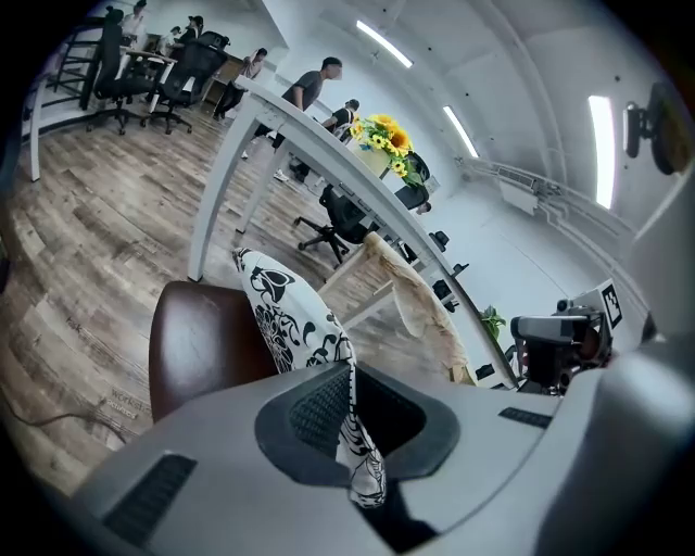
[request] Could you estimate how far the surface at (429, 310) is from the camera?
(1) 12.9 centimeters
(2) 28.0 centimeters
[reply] 2
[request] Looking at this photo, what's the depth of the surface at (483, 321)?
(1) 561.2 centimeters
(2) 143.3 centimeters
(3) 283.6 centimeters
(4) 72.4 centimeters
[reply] 4
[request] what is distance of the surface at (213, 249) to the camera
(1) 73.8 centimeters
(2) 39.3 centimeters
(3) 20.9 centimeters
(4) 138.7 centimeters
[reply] 1
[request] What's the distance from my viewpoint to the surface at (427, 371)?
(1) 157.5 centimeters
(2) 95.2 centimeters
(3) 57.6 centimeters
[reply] 1
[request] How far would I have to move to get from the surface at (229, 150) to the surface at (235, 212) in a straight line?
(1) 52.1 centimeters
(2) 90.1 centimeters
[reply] 2
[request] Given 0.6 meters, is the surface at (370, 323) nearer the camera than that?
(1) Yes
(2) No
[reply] 2
